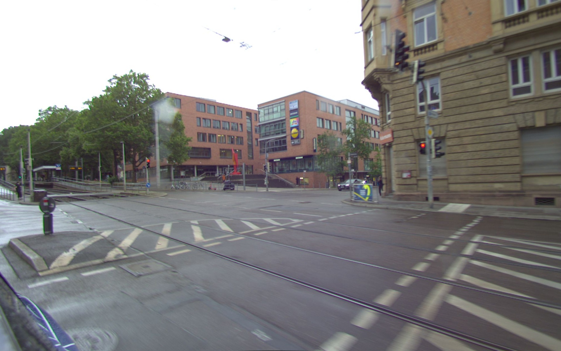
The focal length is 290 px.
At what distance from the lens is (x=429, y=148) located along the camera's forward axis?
13.6 metres

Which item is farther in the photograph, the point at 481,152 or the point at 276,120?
the point at 276,120

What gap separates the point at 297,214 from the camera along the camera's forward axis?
499 inches

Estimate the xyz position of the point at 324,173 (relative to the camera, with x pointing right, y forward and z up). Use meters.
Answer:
(8.10, 49.31, 0.20)

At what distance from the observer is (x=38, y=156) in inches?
2586

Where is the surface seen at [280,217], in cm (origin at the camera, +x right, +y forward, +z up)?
(17, 1165, -167)

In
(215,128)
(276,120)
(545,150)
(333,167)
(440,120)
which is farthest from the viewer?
(215,128)

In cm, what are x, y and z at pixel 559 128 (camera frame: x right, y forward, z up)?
(1220, 1258, 192)

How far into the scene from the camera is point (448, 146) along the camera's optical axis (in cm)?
1514

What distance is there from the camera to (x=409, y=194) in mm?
16314

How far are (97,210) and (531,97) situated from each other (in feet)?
77.2

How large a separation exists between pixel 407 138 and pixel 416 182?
7.98ft

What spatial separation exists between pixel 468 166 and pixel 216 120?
59526 mm

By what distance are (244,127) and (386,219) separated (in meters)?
66.0

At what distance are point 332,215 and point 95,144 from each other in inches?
1539

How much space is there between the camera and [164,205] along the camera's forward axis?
19098mm

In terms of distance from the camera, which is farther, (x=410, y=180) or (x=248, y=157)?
(x=248, y=157)

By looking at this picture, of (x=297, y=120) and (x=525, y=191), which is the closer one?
(x=525, y=191)

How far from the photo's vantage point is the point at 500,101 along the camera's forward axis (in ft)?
44.7

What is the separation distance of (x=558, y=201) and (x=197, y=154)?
65792 millimetres

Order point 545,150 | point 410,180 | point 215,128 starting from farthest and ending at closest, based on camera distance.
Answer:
point 215,128 > point 410,180 > point 545,150

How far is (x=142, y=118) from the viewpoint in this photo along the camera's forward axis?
140 ft

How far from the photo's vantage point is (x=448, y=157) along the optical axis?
15.2m
